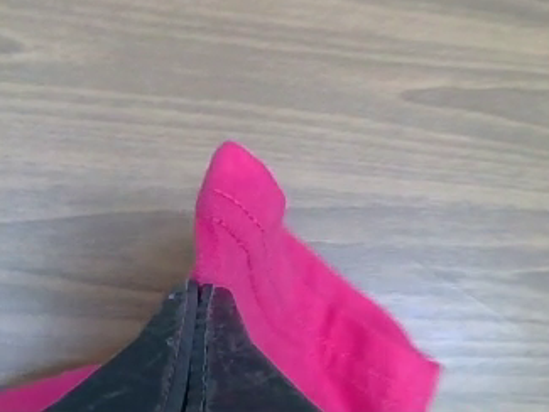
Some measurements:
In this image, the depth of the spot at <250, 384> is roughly 8.8 cm.
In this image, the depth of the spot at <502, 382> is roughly 26.5 cm.
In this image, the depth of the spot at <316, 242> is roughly 25.2 cm.
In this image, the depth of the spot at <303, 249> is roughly 24.9 cm.
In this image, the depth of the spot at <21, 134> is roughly 22.7 cm.
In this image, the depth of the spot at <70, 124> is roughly 23.3 cm.
